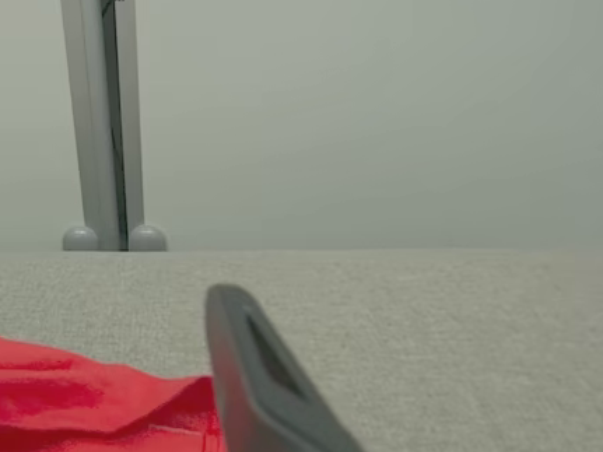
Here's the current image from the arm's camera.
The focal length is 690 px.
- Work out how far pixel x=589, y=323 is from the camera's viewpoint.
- About 14.4 inches.
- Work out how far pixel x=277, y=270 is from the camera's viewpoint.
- About 15.7 inches.
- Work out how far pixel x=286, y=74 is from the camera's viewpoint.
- About 25.4 inches.
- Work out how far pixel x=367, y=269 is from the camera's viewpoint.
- About 16.2 inches.
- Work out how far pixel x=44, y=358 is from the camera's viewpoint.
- About 10.2 inches.
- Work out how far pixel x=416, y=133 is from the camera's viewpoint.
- About 26.9 inches.
